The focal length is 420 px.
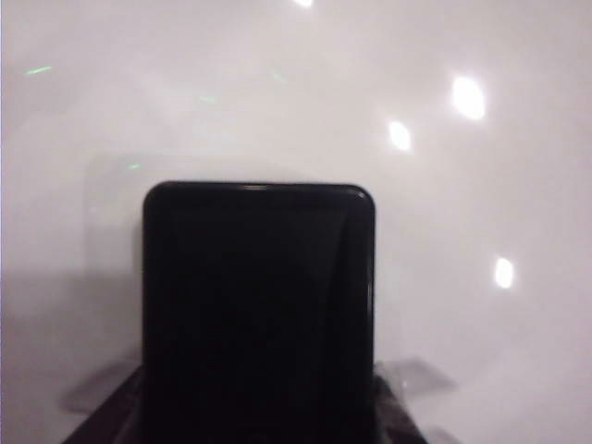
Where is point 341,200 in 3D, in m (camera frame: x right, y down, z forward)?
(0.009, -0.005, 0.098)

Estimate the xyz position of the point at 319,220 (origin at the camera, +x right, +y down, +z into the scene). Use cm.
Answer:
(0.4, 0.0, 9.8)

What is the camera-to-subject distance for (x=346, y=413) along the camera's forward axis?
96 mm

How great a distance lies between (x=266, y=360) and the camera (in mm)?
97

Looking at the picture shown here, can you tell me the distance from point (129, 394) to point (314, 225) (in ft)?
0.169

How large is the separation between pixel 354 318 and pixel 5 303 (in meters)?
0.093

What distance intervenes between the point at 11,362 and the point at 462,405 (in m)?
0.127

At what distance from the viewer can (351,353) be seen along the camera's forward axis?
0.097 meters

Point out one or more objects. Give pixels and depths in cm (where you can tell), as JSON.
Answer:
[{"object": "black eraser", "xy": [260, 310], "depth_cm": 9.8}, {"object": "glossy whiteboard", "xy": [462, 232]}]

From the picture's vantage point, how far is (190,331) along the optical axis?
0.313 ft

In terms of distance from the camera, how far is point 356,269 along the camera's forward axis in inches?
3.89

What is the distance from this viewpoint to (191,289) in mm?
96

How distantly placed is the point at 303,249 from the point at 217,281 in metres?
0.021

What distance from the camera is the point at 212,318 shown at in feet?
0.316

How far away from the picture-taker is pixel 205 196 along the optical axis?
0.316 ft
